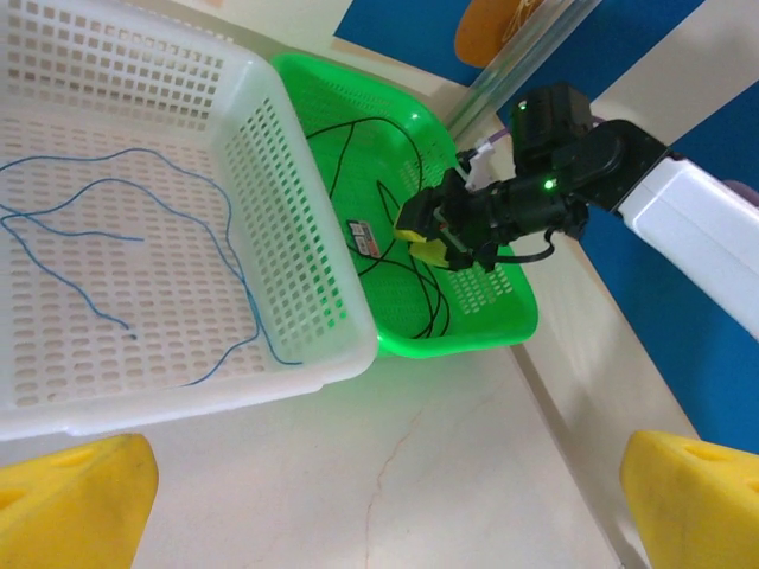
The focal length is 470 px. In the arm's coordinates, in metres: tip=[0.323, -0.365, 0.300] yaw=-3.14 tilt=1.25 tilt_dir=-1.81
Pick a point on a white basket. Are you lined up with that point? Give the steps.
White basket: at (297, 237)
Spot straight below the gripper: below the image
Offset right in the image ≈ 0.043 m
Offset up in the image ≈ 0.266 m
Image right, in the arm's axes = (cos(yaw), sin(yaw)) = (cos(-3.14), sin(-3.14)) = (-1.000, -0.002)
Image up, in the arm's axes = (-sin(yaw), cos(yaw)) = (0.002, -1.000)
Move = offset right · image right + offset up · image up = 0.043 · (-1.000, -0.002) + 0.266 · (0.002, -1.000) = (-0.042, -0.266) m
Target = tip + move = (0.323, -0.365) + (-0.042, -0.266) = (0.281, -0.631) m
Distance to move = √((-0.042)² + (-0.266)²) = 0.269 m
Lined up (within 0.02 m)? 0.269 ≥ 0.02, so no
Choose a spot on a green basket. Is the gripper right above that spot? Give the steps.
Green basket: at (463, 341)
Spot straight below the gripper: below the image
Offset right in the image ≈ 0.205 m
Offset up in the image ≈ 0.205 m
Image right, in the arm's axes = (cos(yaw), sin(yaw)) = (cos(-3.14), sin(-3.14)) = (-1.000, -0.002)
Image up, in the arm's axes = (-sin(yaw), cos(yaw)) = (0.002, -1.000)
Move = offset right · image right + offset up · image up = 0.205 · (-1.000, -0.002) + 0.205 · (0.002, -1.000) = (-0.205, -0.205) m
Target = tip + move = (0.323, -0.365) + (-0.205, -0.205) = (0.118, -0.570) m
Distance to move = √((-0.205)² + (-0.205)²) = 0.290 m
Lined up (within 0.02 m)? 0.290 ≥ 0.02, so no
